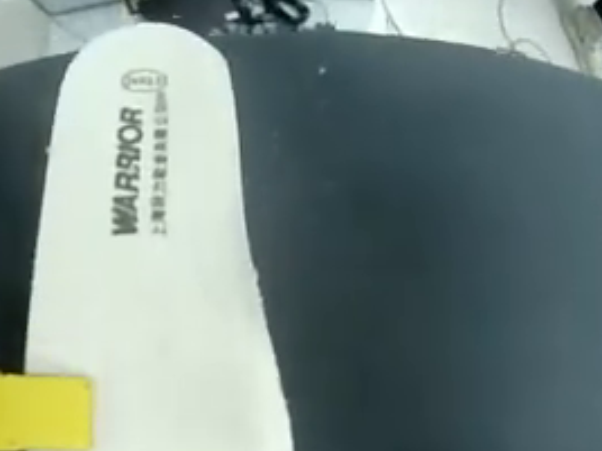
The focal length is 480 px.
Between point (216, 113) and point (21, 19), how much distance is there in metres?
1.27

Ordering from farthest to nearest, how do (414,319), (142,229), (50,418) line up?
(414,319)
(142,229)
(50,418)

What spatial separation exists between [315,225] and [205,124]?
151 millimetres

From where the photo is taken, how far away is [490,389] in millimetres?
309

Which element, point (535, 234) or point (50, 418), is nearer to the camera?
point (50, 418)

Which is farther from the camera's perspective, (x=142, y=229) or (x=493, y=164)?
(x=493, y=164)

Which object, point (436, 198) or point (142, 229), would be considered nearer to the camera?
point (142, 229)

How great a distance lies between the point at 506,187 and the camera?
0.33 m

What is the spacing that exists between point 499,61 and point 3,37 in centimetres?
124.3

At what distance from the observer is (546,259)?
0.33 metres

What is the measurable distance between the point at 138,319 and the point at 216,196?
49mm

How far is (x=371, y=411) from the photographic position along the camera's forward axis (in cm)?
29.7

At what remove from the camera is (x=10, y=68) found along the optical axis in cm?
30.6

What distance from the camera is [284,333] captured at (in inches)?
11.71

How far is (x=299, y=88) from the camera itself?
0.32 meters

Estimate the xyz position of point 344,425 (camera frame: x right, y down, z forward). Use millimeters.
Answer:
(33, 128, 294)

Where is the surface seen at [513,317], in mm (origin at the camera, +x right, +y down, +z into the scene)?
(156, 56, 318)

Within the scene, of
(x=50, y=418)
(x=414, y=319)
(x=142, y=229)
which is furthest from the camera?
(x=414, y=319)

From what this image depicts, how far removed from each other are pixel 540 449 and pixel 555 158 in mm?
223

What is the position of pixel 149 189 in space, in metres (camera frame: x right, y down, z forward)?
(-0.050, -0.013, 0.154)

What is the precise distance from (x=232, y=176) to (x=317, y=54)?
201mm

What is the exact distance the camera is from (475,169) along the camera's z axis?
330mm

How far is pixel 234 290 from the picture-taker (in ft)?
0.49
